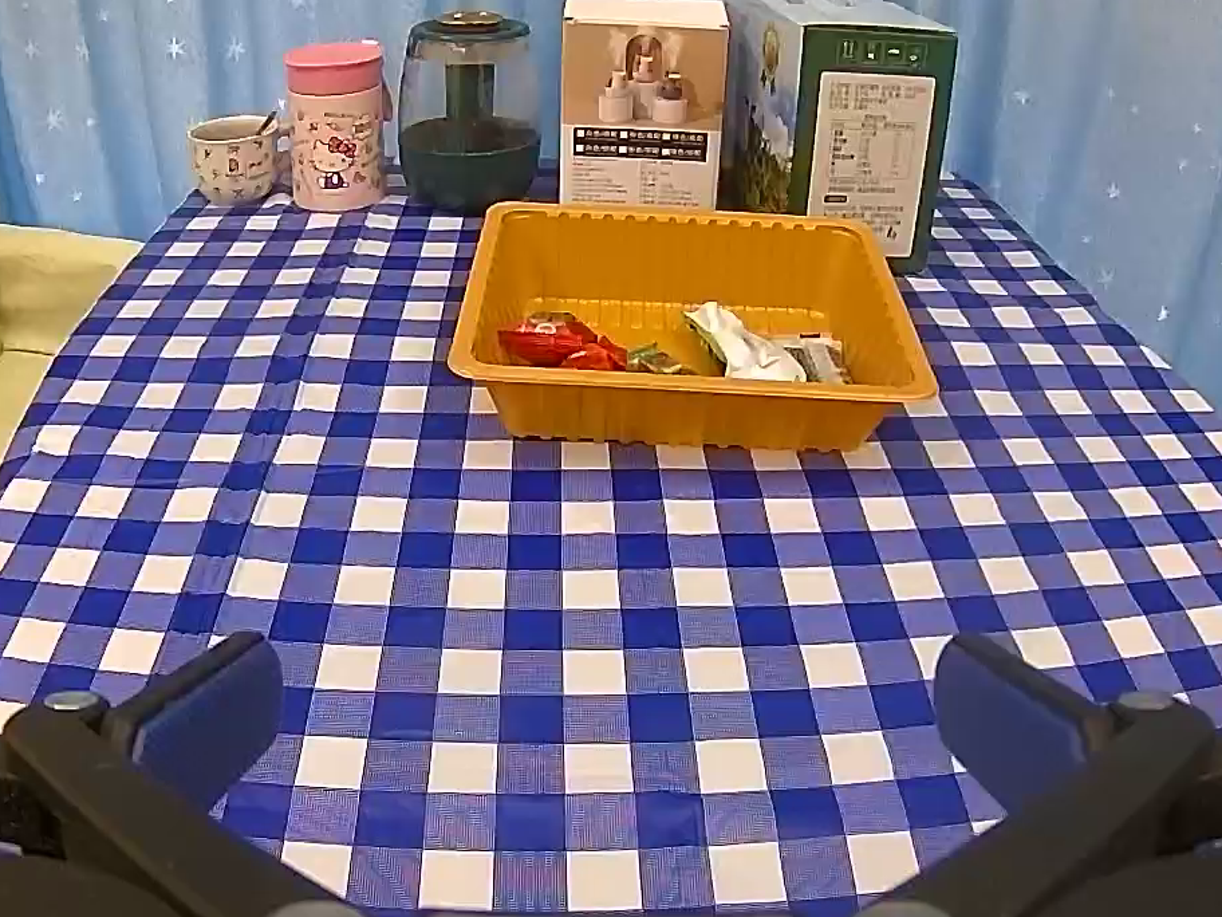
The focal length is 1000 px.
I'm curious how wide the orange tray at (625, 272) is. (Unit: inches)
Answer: 10.7 in
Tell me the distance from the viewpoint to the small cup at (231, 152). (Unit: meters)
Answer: 0.839 m
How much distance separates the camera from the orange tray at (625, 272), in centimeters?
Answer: 71.3 cm
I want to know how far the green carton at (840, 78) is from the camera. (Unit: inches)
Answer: 27.6 in
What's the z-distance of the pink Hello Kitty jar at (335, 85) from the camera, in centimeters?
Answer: 81.5 cm
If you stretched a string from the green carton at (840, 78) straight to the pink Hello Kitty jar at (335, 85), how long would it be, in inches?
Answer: 16.7 in
